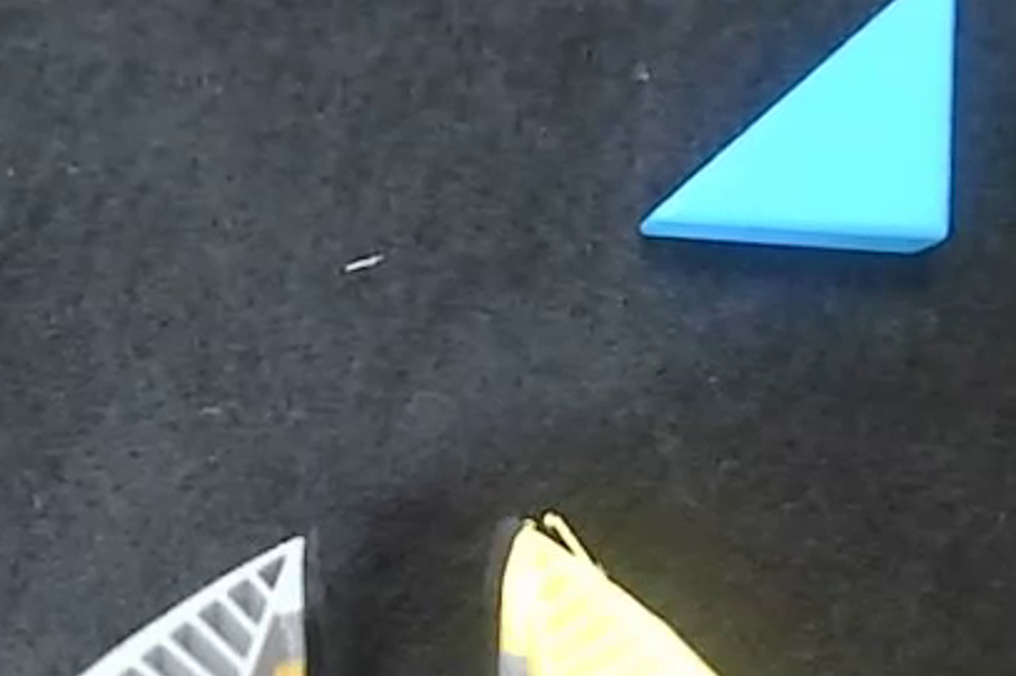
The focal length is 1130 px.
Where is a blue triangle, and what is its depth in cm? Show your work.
Position in the image: (832, 128)
Endpoints: (792, 88), (931, 248)
Size in the image = √((931 − 792)² + (248 − 88)²) = 212 px
Actual size ≈ 2.4 cm
Depth = focal length × actual size ÷ size in the image = 1130 × 2.4 ÷ 212 = 12.8 cm
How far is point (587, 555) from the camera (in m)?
0.136
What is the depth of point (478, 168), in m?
0.136
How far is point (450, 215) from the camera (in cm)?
13.6
